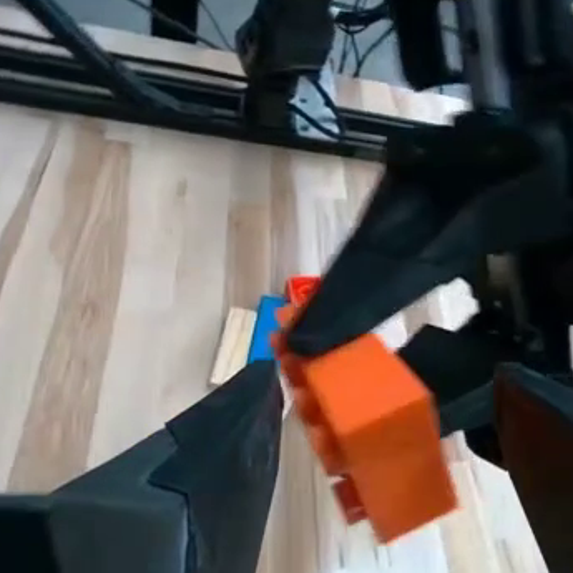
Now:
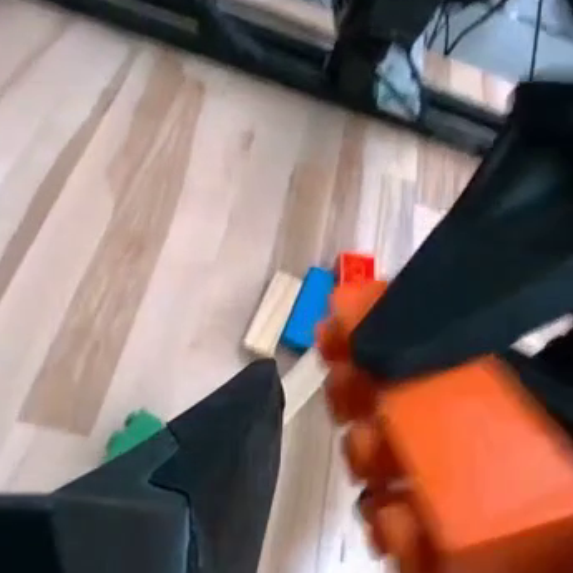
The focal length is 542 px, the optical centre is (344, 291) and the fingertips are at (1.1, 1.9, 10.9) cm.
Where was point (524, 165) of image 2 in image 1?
[394, 198]
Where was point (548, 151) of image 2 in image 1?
[412, 184]
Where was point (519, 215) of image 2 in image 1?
[399, 229]
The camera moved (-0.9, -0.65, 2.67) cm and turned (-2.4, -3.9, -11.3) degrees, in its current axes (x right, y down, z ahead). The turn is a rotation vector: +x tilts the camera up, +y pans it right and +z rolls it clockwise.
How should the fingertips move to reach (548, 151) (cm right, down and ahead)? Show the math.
Match in image 1: (412, 184)
Lens distortion: small
Corrected for the turn = (412, 184) rotated by (2.4, 3.9, 11.3) degrees = (473, 178)
Disparity in x = 473 − 548 = -75 px
Pixels from centre = 473 − 344 = 129 px
Depth = (focal length × move right − pixels from centre × move ahead) / disparity = (542 × (-0.9) − 129 × 2.67) / (-75) = (-487.8 − 344.43) / (-75) = -832.23 / (-75) = 11.1 cm
Right of the camera = (x − centre x) × depth / focal length = (548 − 344) × 11.1 / 542 = 4.2 cm
Down from the camera = (y − centre y) × depth / focal length = (151 − 291) × 11.1 / 542 = -2.9 cm
Offset = (right, down, depth) − fingertips = (4.2, -2.9, 11.1) − (1.1, 1.9, 10.9) = (3.1, -4.8, 0.2) cm
Between the fingers? no
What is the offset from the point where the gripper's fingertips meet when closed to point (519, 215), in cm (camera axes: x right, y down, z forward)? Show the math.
Match in image 1: (399, 229)
Lens distortion: small
Corrected for the turn = (399, 229) rotated by (2.4, 3.9, 11.3) degrees = (450, 221)
Disparity in x = 450 − 519 = -69 px
Pixels from centre = 450 − 344 = 106 px
Depth = (focal length × move right − pixels from centre × move ahead) / disparity = (542 × (-0.9) − 106 × 2.67) / (-69) = (-487.8 − 283.02) / (-69) = -770.82 / (-69) = 11.2 cm
Right of the camera = (x − centre x) × depth / focal length = (519 − 344) × 11.2 / 542 = 3.6 cm
Down from the camera = (y − centre y) × depth / focal length = (215 − 291) × 11.2 / 542 = -1.6 cm
Offset = (right, down, depth) − fingertips = (3.6, -1.6, 11.2) − (1.1, 1.9, 10.9) = (2.5, -3.5, 0.3) cm
Between the fingers? no
